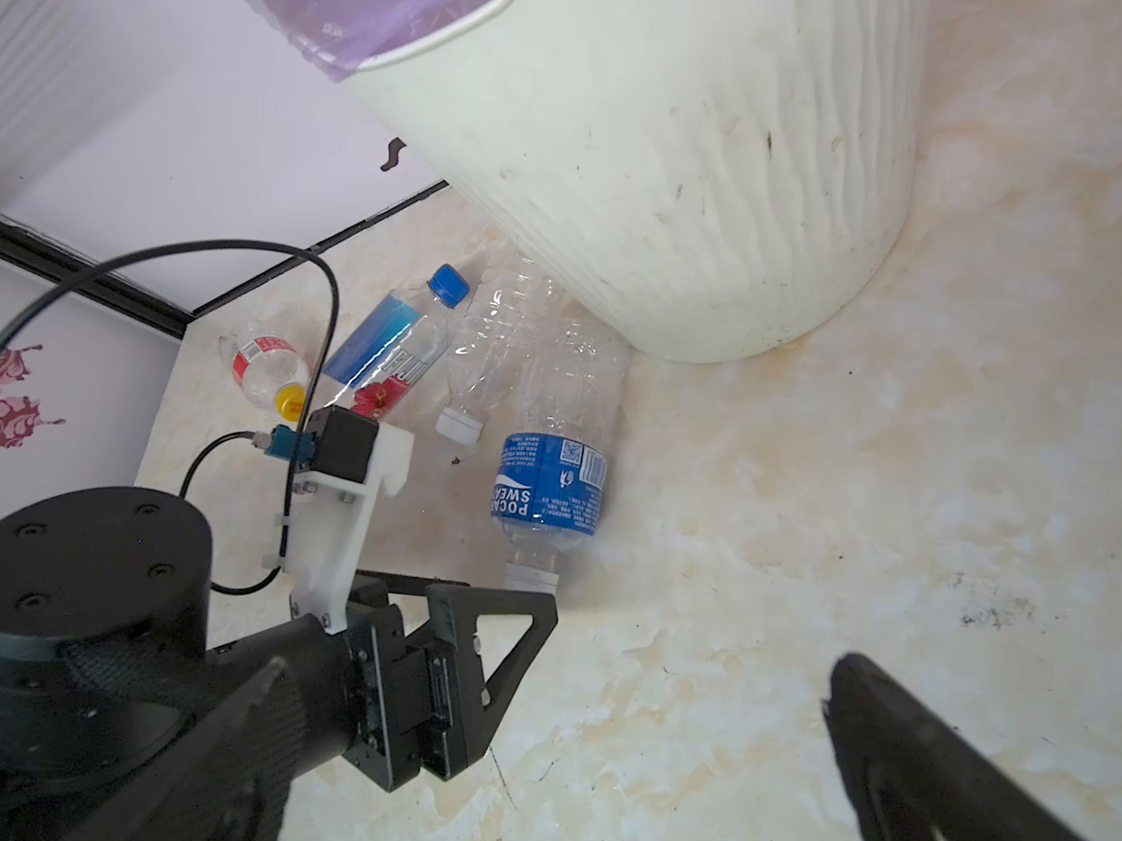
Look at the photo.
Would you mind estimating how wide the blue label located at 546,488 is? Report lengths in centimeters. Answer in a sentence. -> For the blue label located at 546,488, the width is 6.1 centimeters.
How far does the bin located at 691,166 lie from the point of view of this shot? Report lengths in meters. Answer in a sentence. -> The z-distance from the camera to the bin located at 691,166 is 0.196 meters.
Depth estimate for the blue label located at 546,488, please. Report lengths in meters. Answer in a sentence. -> The blue label located at 546,488 sits 0.304 meters from the camera.
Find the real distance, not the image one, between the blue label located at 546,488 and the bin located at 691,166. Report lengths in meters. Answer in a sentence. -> The real-world distance between the blue label located at 546,488 and the bin located at 691,166 is approximately 0.176 meters.
